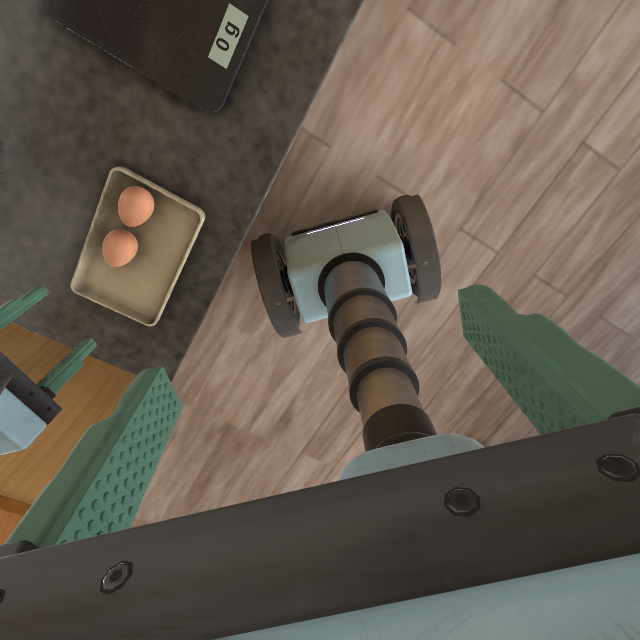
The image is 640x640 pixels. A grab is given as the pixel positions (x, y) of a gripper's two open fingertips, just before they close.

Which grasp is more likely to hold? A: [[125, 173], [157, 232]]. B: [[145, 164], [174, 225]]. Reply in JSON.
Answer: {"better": "A", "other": "slips"}

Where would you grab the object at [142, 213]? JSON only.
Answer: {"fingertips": [[117, 199], [163, 210]]}

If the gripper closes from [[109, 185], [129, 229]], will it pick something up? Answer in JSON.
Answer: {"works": false, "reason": "finger_hits_object"}

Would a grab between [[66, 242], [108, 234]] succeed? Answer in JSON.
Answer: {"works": false, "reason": "finger_hits_object"}

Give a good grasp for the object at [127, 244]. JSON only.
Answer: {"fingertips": [[107, 224], [139, 264]]}

